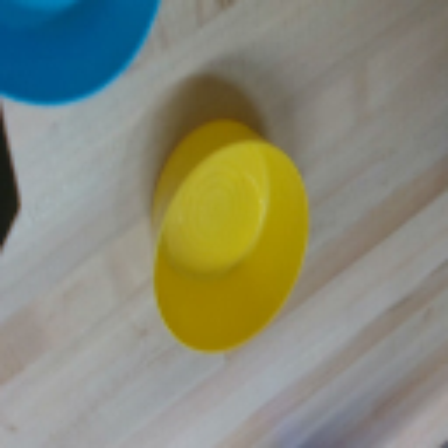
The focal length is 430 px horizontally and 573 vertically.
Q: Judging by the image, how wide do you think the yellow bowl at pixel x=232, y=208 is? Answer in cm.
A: Roughly 10.6 centimetres.
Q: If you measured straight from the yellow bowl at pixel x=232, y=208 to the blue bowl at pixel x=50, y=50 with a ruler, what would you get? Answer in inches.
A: They're about 5.8 inches apart.
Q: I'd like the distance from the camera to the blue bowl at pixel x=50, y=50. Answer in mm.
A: Maybe 221 millimetres.
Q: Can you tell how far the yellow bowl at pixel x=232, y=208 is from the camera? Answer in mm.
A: The yellow bowl at pixel x=232, y=208 sits about 318 millimetres away.
